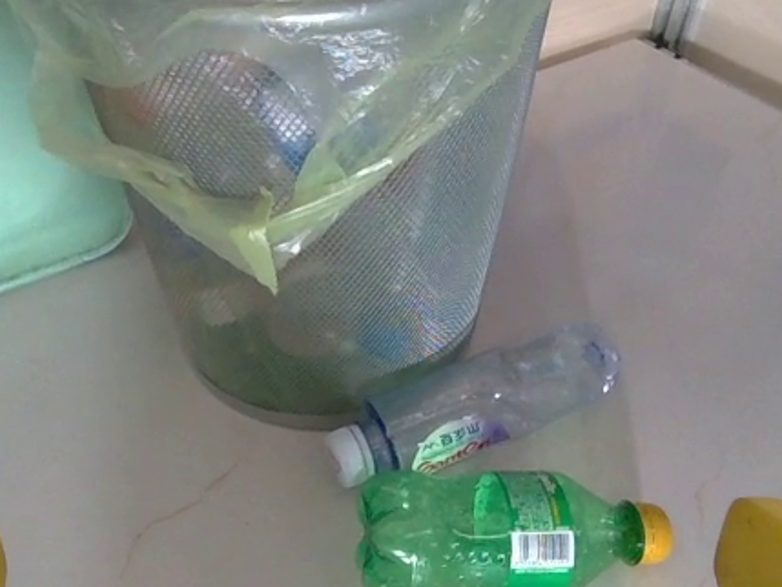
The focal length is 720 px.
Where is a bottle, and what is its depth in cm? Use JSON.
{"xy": [509, 533], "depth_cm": 33.9}
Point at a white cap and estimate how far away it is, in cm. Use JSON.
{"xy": [347, 442], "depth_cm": 39.5}
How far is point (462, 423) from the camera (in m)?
0.398
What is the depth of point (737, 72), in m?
0.811
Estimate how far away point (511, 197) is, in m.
0.620
